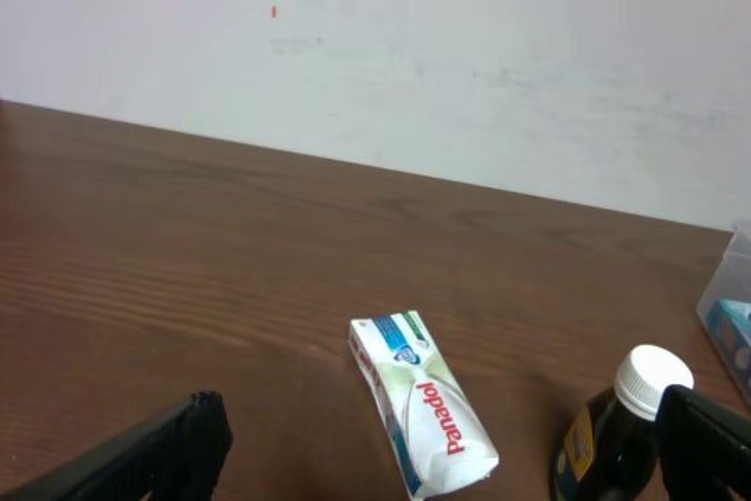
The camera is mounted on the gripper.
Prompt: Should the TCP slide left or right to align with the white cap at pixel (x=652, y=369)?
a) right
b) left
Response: a

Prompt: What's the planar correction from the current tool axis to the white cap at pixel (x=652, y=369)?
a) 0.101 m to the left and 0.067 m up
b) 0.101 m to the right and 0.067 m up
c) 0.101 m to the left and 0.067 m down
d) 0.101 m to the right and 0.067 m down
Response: d

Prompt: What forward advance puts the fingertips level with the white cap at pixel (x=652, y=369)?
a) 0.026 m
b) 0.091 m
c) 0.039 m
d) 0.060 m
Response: b

